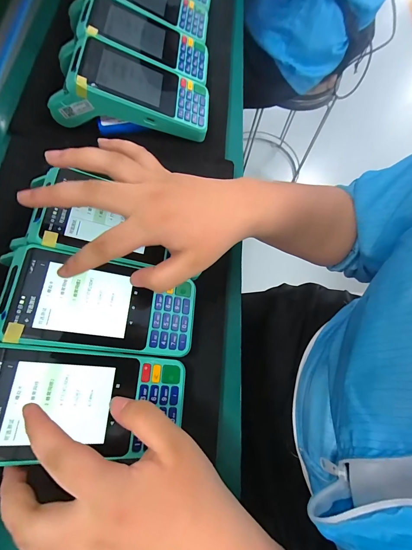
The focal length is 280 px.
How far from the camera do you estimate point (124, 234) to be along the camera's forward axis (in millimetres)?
202

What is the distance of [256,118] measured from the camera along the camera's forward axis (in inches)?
53.82

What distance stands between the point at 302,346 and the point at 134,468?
0.302 m

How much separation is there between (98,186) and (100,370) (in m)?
0.135

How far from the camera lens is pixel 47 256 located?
223 mm

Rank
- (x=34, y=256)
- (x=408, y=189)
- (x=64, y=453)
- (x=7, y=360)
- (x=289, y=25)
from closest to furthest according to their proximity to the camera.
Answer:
(x=64, y=453) < (x=7, y=360) < (x=34, y=256) < (x=408, y=189) < (x=289, y=25)

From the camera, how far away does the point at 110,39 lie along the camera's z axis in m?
0.311

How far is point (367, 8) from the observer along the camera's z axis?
0.691m

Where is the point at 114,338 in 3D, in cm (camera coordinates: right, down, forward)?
(-7.3, 5.1, 22.7)

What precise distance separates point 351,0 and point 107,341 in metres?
0.915

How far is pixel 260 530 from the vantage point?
0.621ft

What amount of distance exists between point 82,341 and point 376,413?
0.709 feet

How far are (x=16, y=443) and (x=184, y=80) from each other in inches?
15.22

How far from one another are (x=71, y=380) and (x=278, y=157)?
1.570m

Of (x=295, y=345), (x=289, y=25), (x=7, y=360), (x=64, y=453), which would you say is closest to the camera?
(x=64, y=453)

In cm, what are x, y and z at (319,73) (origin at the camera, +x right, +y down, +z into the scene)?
(30.4, -53.9, 76.0)

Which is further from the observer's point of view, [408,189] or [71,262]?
[408,189]

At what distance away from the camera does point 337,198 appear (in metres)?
0.297

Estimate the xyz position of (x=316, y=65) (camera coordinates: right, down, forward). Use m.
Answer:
(0.285, -0.541, 0.734)

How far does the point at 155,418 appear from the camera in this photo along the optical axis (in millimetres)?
182

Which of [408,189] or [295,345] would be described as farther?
[295,345]

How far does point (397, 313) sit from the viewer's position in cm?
19.7
